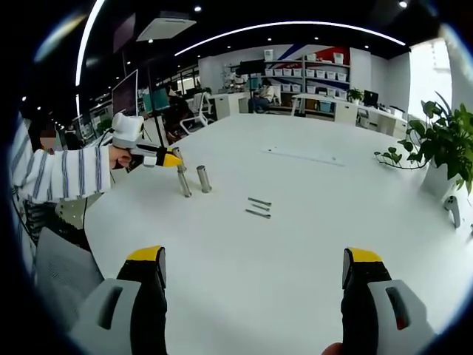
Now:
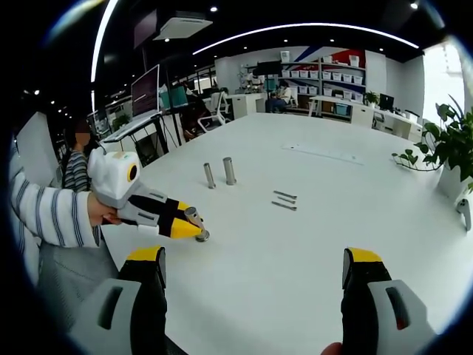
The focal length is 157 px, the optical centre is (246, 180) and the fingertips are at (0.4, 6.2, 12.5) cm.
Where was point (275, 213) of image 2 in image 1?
[249, 222]
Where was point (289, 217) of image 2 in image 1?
[262, 225]
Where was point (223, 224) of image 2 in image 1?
[197, 234]
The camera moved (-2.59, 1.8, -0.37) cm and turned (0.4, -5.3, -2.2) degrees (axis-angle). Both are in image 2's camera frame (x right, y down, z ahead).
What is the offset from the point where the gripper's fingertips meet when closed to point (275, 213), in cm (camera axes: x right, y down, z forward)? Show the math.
In image 1: (249, 222)
Lens distortion: too large to triangulate
Depth by eye ~ 28.2 cm
Right of the camera ~ 5.4 cm
Down from the camera ~ 6.1 cm
Offset = (right, down, depth) - fingertips = (5.4, 6.1, 28.2) - (0.4, 6.2, 12.5) = (5.0, -0.1, 15.7) cm
If I closed now, would that point be between the fingertips? no
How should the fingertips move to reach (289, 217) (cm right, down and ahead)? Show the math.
In image 1: (262, 225)
Lens distortion: too large to triangulate
Depth by eye ~ 27.0 cm
Right of the camera ~ 7.8 cm
Down from the camera ~ 6.6 cm
Offset = (right, down, depth) - fingertips = (7.8, 6.6, 27.0) - (0.4, 6.2, 12.5) = (7.4, 0.4, 14.5) cm
If I closed now, would that point be between the fingertips? no
